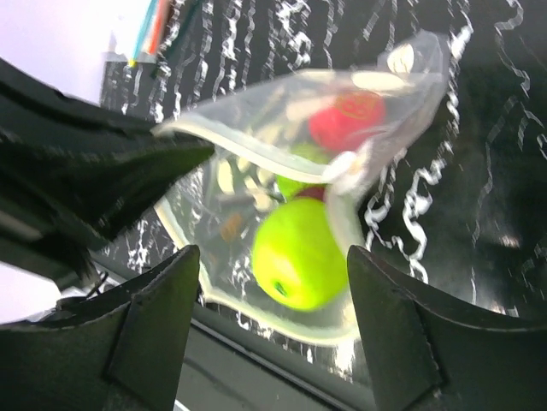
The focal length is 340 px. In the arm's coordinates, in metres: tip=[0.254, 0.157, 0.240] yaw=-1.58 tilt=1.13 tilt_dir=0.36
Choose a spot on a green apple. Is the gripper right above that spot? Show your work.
Green apple: pixel (297, 259)
Spot straight below the gripper: (414, 253)
Error right in the picture ~ -0.032 m
Error up in the picture ~ -0.004 m
Picture right, in the arm's axes = (cos(yaw), sin(yaw)) = (cos(-1.58), sin(-1.58)) = (-0.009, -1.000)
Picture up, in the arm's axes = (-sin(yaw), cos(yaw)) = (1.000, -0.009)
Move = error right * picture right + error up * picture up = -0.032 * (-0.009, -1.000) + (-0.004) * (1.000, -0.009) = (-0.004, 0.032) m
Goal = tip + move = (0.254, 0.157) + (-0.004, 0.032) = (0.250, 0.189) m
Distance to move = sqrt((-0.004)**2 + 0.032**2) = 0.032 m
Lined up (within 0.02 m)? 0.032 >= 0.02, so no
